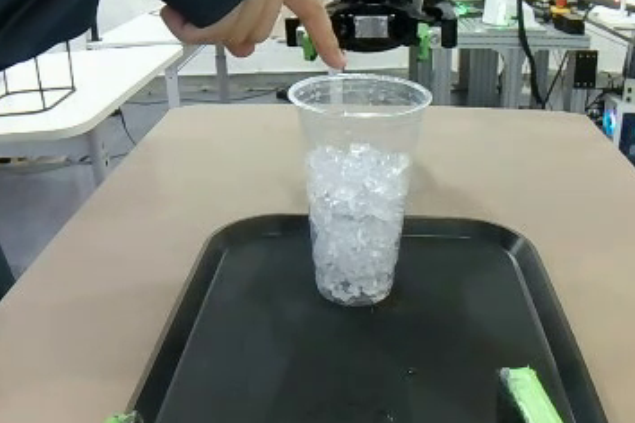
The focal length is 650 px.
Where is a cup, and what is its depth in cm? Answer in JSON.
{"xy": [359, 192], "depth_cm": 40.7}
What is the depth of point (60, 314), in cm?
45.6
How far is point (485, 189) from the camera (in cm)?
63.1
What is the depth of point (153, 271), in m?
0.508
